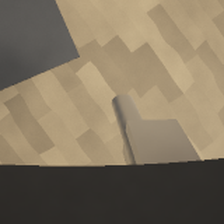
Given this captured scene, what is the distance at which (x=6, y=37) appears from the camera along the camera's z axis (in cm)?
21.5

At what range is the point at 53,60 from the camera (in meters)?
0.221

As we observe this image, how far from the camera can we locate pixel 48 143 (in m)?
0.230

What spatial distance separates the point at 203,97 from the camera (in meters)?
0.242

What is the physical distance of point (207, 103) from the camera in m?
0.243
